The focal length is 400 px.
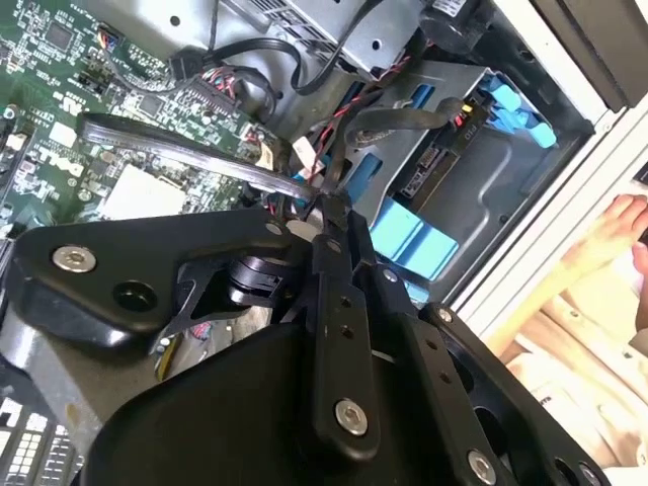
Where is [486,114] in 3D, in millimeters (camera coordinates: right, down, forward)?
(74, -58, 181)

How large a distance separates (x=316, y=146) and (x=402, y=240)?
9.0 centimetres

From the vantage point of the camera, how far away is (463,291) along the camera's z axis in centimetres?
22.1

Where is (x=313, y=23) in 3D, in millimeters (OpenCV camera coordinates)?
(-5, -109, 199)

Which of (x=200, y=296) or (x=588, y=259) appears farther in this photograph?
(x=588, y=259)

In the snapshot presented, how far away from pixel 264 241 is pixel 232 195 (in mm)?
214

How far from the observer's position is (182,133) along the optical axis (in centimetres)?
27.6

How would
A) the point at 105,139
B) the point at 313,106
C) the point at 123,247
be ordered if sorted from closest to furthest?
1. the point at 123,247
2. the point at 105,139
3. the point at 313,106

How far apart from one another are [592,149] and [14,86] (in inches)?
12.80

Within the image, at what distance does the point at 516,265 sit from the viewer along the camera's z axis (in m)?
0.22

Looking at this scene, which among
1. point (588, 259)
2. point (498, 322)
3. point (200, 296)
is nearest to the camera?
point (200, 296)

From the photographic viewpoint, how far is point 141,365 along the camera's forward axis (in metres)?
0.07

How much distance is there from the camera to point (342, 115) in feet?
0.76

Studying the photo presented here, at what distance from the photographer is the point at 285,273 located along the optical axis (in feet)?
0.35

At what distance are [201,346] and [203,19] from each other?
22.9 cm

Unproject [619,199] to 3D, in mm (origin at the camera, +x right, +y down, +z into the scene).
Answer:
(464, -66, 620)

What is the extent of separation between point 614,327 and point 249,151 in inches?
32.04

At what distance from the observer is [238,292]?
105 mm

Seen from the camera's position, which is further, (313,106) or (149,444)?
(313,106)

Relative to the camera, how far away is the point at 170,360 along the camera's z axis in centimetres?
34.0

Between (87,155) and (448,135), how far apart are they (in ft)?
0.75

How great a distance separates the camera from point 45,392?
0.207ft

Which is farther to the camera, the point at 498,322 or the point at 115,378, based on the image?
the point at 498,322
